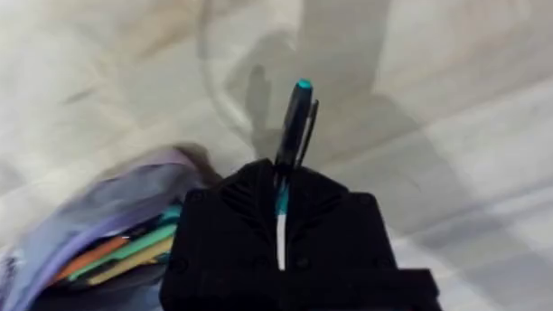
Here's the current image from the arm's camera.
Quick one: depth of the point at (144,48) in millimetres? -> 249 millimetres
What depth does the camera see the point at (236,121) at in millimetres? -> 267 millimetres
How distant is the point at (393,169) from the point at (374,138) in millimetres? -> 32 millimetres
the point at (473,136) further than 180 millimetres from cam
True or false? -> true
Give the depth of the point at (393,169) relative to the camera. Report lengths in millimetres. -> 272 millimetres
